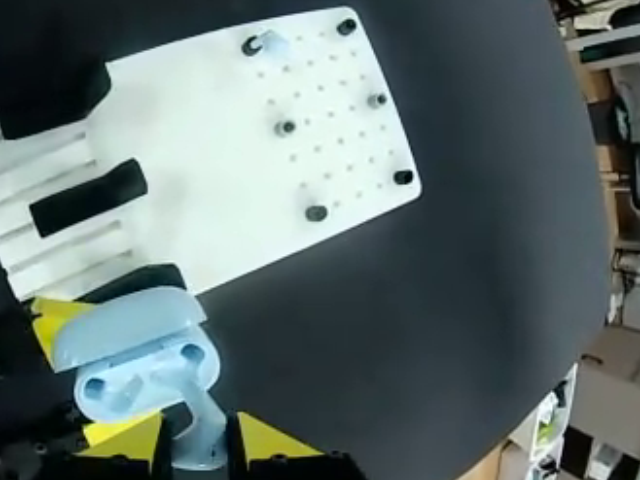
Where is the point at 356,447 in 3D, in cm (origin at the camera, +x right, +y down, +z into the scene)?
(4.0, 17.6, 32.2)

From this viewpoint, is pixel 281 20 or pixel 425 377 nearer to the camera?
pixel 281 20

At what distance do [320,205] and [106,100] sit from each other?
0.506 feet

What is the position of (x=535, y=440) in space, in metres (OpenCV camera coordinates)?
(0.927, 0.754, 1.357)

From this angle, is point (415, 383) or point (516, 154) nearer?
point (415, 383)

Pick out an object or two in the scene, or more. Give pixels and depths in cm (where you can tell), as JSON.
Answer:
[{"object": "case", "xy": [135, 358], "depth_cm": 11.1}, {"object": "earbud", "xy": [199, 430]}]

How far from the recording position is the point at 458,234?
1.159 ft

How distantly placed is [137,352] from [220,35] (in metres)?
0.21

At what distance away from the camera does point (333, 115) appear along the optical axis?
28.2 cm

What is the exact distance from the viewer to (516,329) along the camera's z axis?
40.8cm

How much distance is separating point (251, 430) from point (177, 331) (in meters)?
0.04

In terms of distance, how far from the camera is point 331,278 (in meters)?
0.30

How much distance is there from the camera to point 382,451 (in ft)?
1.10

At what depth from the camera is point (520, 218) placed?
39.7 centimetres

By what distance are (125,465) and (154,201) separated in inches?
7.29

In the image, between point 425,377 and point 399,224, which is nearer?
point 399,224

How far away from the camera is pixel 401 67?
319 millimetres

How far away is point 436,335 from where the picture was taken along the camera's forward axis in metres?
0.35
